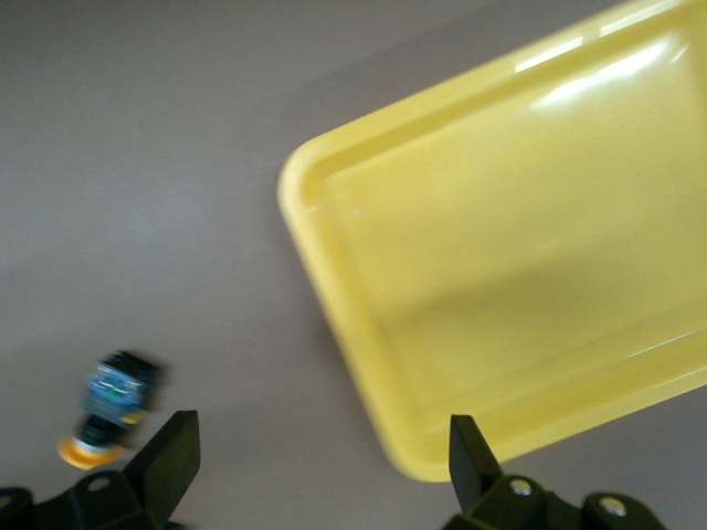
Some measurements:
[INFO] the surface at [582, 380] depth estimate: 33 cm
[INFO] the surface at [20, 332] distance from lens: 33 cm
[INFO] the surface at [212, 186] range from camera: 31 cm
